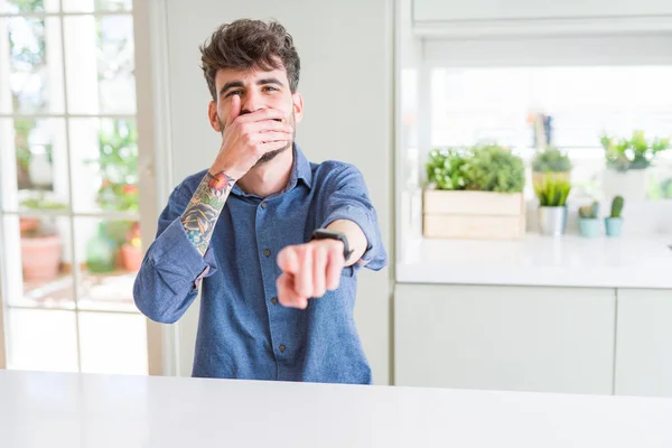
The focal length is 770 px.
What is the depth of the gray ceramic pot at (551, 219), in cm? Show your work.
Edges: (552, 206), (552, 236)
Physical size ≈ 11.0 cm
Size in the image = 236 − 206 = 30 px
Depth = focal length × physical size / size in the image = 770 × 11.0 / 30 = 282.3 cm
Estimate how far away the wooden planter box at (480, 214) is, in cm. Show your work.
Edges: (422, 213), (525, 216)
Physical size ≈ 36.2 cm
Size in the image = √((525 − 422)² + (216 − 213)²) = 103 px
Depth = focal length × physical size / size in the image = 770 × 36.2 / 103 = 270.6 cm
